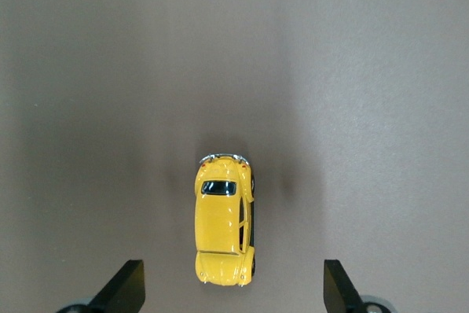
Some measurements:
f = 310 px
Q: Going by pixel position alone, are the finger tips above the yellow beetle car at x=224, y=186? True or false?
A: false
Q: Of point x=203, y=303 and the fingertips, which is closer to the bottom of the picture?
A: point x=203, y=303
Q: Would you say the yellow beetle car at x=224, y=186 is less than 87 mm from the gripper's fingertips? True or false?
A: true
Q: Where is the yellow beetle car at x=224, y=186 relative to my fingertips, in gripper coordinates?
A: left by 11 mm / up by 31 mm / forward by 61 mm
